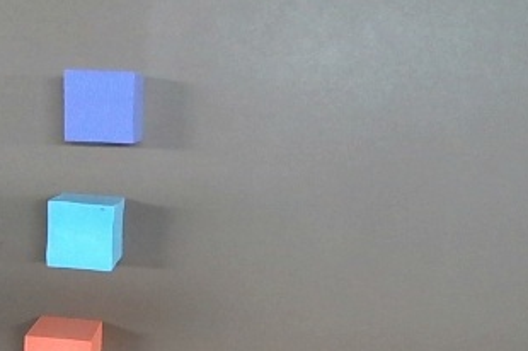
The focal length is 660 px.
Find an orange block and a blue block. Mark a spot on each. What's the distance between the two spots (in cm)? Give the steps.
Orange block: at (62, 345), depth ≈ 60.7 cm
Blue block: at (84, 220), depth ≈ 57.6 cm
Offset in the image plane ≈ 11.6 cm
Depth offset = 60.7 - 57.6 = 3.1 cm
Distance = sqrt(offset in the image plane^2 + depth offset^2) = sqrt(11.6^2 + 3.1^2) = 12.0 cm
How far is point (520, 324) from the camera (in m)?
0.645
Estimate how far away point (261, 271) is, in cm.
64.2
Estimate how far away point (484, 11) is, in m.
0.585
